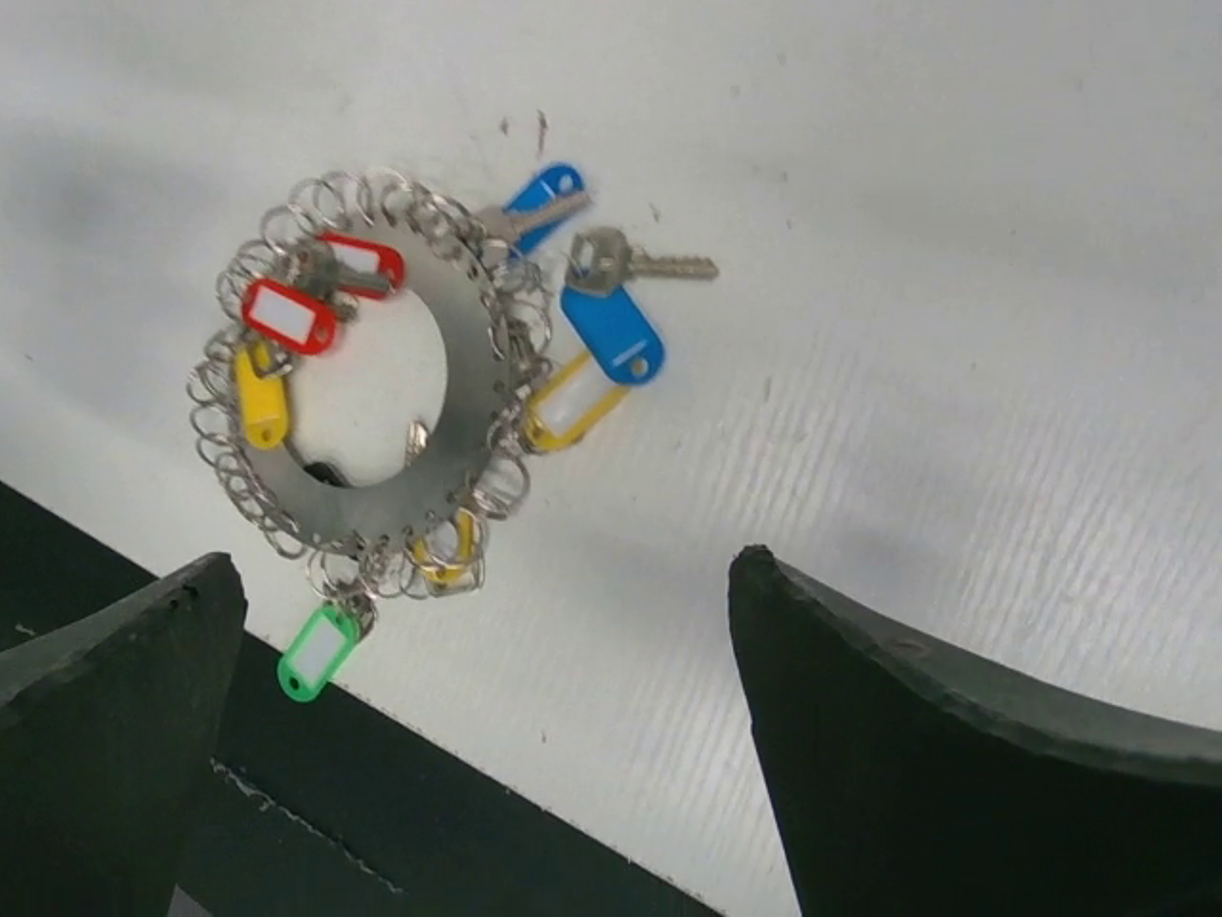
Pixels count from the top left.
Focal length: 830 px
**Question:** If a pan meant to centre the yellow tag at pixel (x=260, y=392) went the right way but far too far, which edge of the view would the yellow tag at pixel (x=260, y=392) drift toward, left or right?
**Answer:** Right.

**Question:** To tow the yellow tag at pixel (x=260, y=392) toward the nearer side edge of the picture, do you pull it right?
**Answer:** No.

**Question:** Treating the image as a 2D array with row 0 at the bottom, is the red tag at pixel (x=294, y=319) in a higher-numbered row than the green tag at pixel (x=329, y=639)?
**Answer:** Yes.

**Question:** Listing them left to right as the camera sees them, which should I name first, the blue tag at pixel (x=621, y=339) or the red tag at pixel (x=294, y=319)?
**Answer:** The red tag.

**Question:** Counting the green tag at pixel (x=329, y=639) and the blue tag at pixel (x=621, y=339), how many lie further right in the image than the blue tag at pixel (x=621, y=339): one or none?
**Answer:** None.

